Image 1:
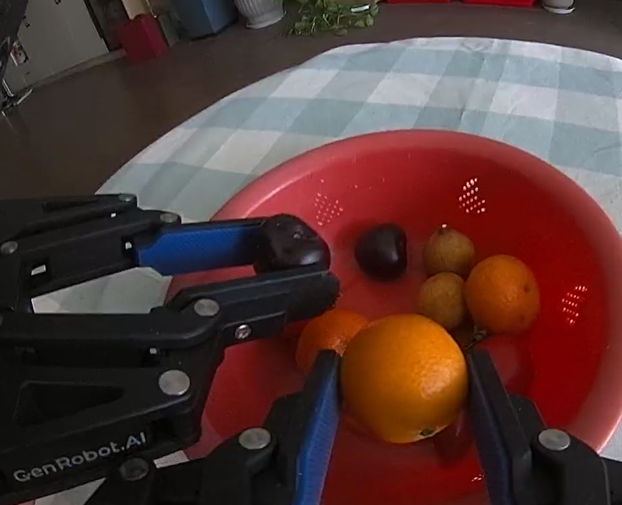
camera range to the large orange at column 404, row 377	10.1 centimeters
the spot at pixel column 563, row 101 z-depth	27.6 centimeters
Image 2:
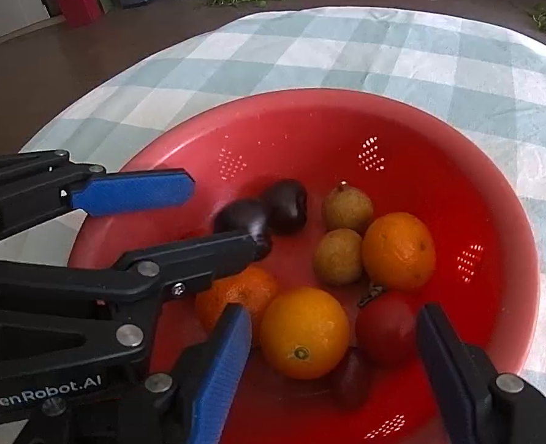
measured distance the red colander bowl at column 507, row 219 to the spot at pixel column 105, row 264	17.4 centimeters
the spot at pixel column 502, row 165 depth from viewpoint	20.7 centimeters
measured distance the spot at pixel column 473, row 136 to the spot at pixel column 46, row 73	237.4 centimeters
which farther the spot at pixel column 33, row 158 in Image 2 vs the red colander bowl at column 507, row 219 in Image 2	the spot at pixel column 33, row 158 in Image 2
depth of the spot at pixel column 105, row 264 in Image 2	16.3 centimeters
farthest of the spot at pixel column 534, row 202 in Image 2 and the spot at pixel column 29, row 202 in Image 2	the spot at pixel column 534, row 202 in Image 2
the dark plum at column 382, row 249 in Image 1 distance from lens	21.0 centimeters
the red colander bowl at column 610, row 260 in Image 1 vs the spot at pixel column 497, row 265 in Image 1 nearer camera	the red colander bowl at column 610, row 260 in Image 1
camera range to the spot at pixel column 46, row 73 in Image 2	184.4 centimeters
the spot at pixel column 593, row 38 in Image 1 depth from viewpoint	118.9 centimeters
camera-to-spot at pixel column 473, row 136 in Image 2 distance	22.7 centimeters
